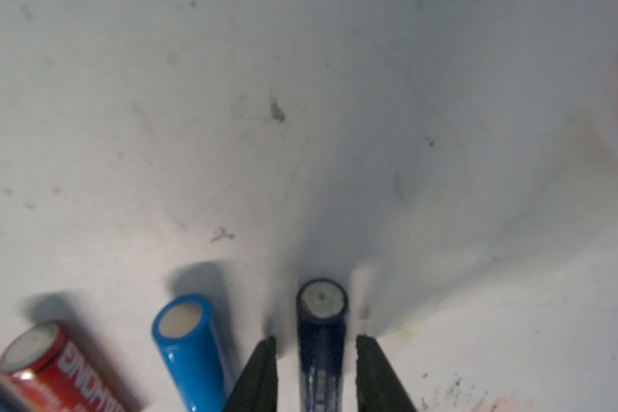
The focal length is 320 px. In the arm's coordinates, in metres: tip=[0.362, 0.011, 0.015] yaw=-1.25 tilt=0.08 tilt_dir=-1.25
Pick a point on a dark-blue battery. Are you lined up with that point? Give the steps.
Dark-blue battery: pixel (321, 304)
Spot straight below the gripper: (309, 350)
Offset right in the image ≈ 0.003 m
Offset up in the image ≈ 0.024 m
Image right, in the arm's axes = (cos(yaw), sin(yaw)) = (cos(-1.25), sin(-1.25)) = (0.315, -0.949)
Image up, in the arm's axes = (-sin(yaw), cos(yaw)) = (0.949, 0.315)
Move = offset right * image right + offset up * image up = 0.003 * (0.315, -0.949) + 0.024 * (0.949, 0.315) = (0.024, 0.005) m
Target = tip + move = (0.362, 0.011) + (0.024, 0.005) = (0.386, 0.016) m
Distance to move = sqrt(0.024^2 + 0.005^2) = 0.025 m
Lined up (within 0.02 m)? 0.025 >= 0.02, so no
